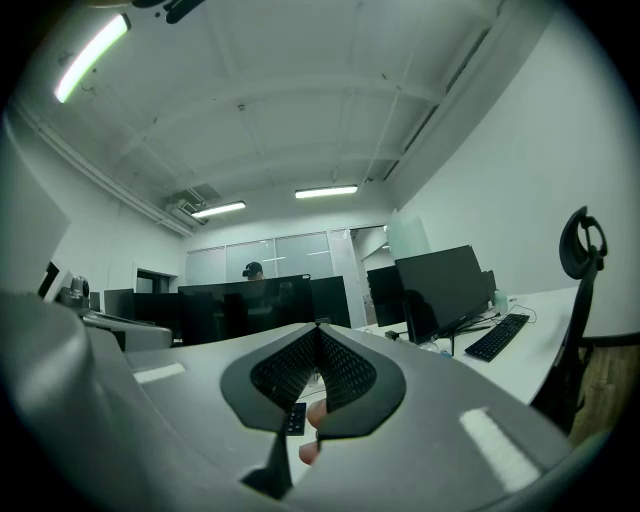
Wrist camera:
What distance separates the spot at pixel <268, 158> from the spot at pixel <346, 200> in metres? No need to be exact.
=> ~2.0 meters
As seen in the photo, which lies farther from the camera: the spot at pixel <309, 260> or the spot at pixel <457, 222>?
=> The spot at pixel <309, 260>
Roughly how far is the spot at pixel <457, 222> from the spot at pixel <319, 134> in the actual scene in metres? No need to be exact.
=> ~2.6 meters
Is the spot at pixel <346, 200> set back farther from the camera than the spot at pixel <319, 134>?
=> Yes
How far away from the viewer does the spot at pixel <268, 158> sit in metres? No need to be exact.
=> ~2.4 meters
